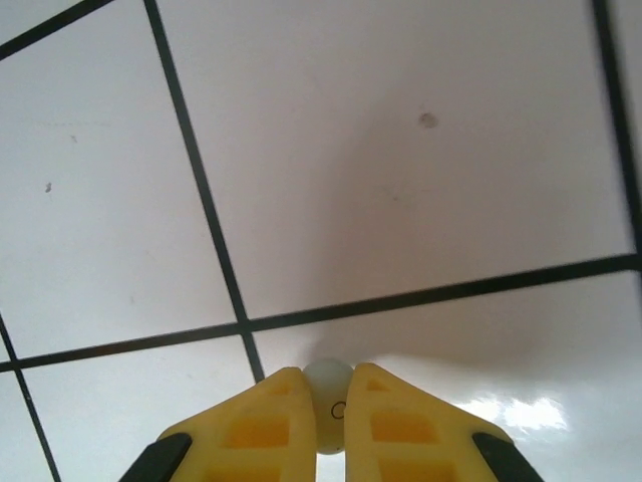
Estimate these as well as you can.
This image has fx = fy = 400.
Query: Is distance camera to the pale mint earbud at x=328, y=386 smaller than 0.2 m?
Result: yes
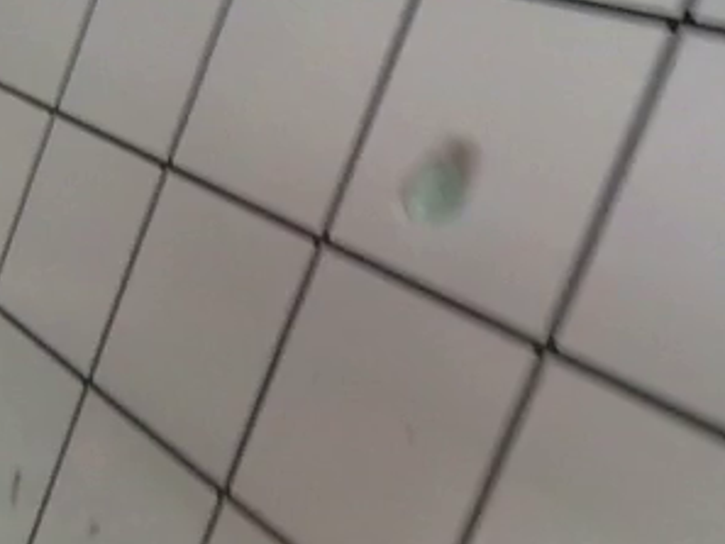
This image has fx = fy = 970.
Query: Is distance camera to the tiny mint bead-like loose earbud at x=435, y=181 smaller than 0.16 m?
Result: no
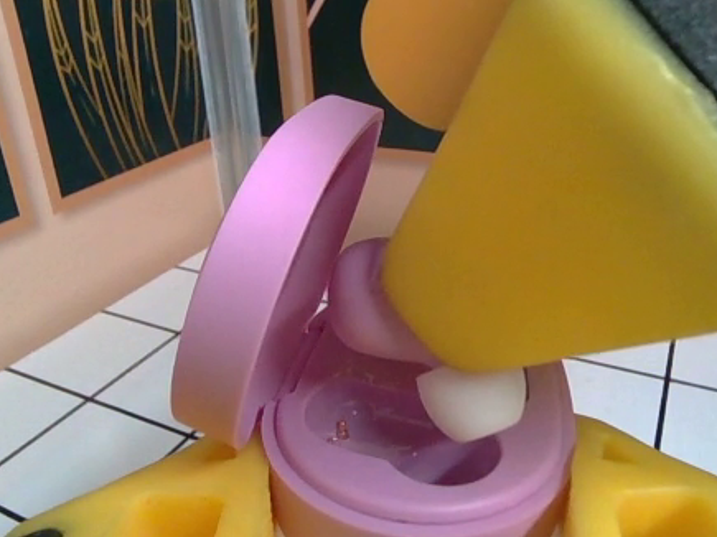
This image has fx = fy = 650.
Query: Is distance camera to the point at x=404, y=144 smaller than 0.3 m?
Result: no
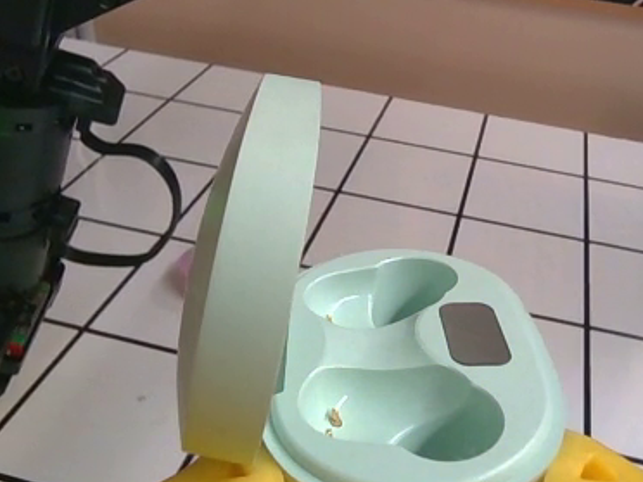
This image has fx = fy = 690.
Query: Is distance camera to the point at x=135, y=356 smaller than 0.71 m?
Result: yes
